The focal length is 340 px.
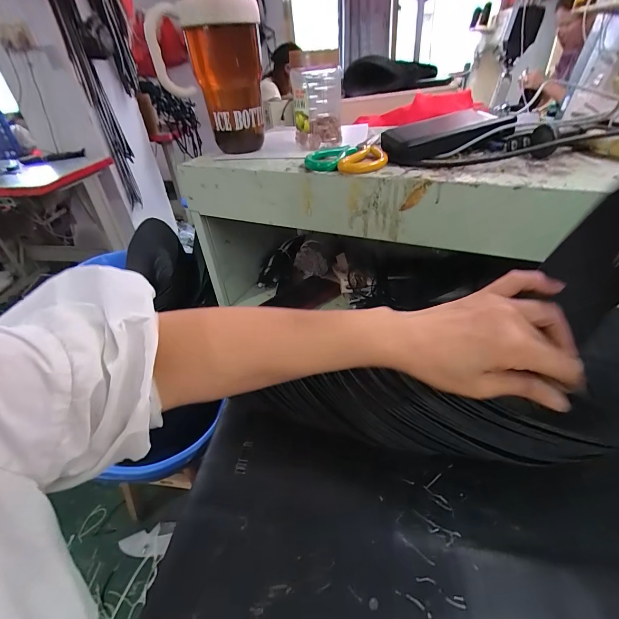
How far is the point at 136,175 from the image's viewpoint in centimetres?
217.0

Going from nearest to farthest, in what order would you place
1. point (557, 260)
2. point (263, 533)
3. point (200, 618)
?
point (557, 260), point (200, 618), point (263, 533)

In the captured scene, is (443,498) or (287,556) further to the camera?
(443,498)

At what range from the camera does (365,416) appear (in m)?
0.369

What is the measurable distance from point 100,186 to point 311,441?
2069mm

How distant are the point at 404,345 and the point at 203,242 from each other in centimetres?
46.8

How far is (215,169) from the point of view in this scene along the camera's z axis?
1.563 ft

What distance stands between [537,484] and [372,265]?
44.0cm

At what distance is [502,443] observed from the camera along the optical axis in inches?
12.57

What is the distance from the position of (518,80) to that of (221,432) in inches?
110.16

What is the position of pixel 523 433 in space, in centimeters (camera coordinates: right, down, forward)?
(19.8, 11.4, 31.0)

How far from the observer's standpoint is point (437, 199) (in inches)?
14.40

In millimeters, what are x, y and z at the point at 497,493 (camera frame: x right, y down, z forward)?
(203, 199, 362)

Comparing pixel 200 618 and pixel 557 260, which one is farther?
pixel 200 618

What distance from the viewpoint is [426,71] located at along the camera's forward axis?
1711 millimetres

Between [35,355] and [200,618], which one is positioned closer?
[35,355]

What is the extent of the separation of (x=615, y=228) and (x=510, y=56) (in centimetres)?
255.0

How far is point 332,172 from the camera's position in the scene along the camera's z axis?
1.351ft

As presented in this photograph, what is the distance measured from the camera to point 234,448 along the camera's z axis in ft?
1.403

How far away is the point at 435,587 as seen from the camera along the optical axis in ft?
1.009

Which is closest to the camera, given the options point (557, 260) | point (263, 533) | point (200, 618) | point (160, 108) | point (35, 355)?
point (35, 355)

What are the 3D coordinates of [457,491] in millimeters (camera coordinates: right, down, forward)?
(163, 201, 371)

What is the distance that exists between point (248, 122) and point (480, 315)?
1.497 ft
